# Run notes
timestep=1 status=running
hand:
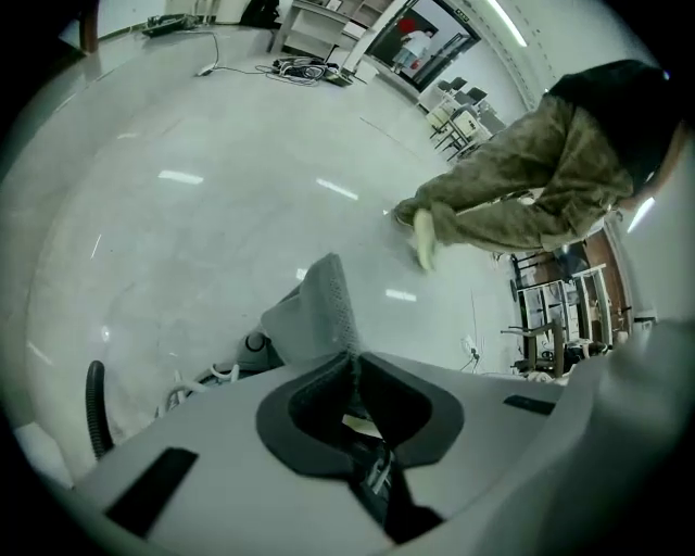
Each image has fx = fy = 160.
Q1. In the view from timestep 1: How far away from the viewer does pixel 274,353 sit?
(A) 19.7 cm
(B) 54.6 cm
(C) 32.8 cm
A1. (C) 32.8 cm

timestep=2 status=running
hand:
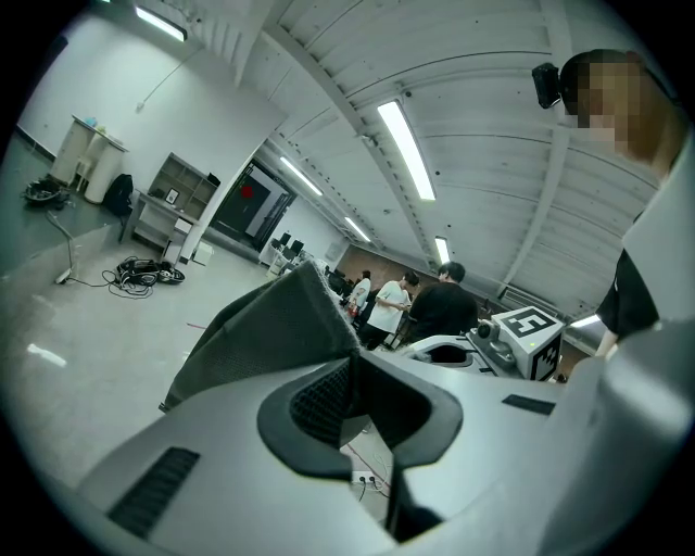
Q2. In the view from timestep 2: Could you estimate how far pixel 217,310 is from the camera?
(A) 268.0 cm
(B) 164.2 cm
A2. (B) 164.2 cm

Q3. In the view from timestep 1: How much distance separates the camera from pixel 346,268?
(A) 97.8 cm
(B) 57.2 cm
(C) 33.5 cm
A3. (B) 57.2 cm

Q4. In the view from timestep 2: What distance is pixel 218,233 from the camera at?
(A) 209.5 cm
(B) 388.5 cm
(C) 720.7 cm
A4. (B) 388.5 cm

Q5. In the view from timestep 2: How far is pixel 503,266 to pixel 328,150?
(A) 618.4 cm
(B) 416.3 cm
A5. (B) 416.3 cm

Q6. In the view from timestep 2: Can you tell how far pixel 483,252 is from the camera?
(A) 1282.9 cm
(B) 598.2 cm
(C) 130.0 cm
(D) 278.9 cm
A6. (D) 278.9 cm

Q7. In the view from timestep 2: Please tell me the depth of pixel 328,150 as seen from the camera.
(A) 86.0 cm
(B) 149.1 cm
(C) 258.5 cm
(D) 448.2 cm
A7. (C) 258.5 cm

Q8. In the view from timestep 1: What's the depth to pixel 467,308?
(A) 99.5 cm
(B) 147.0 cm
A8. (A) 99.5 cm

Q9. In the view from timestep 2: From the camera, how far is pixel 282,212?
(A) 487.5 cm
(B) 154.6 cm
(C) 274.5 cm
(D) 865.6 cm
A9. (A) 487.5 cm

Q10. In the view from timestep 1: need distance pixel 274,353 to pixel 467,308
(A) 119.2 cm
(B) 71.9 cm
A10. (A) 119.2 cm

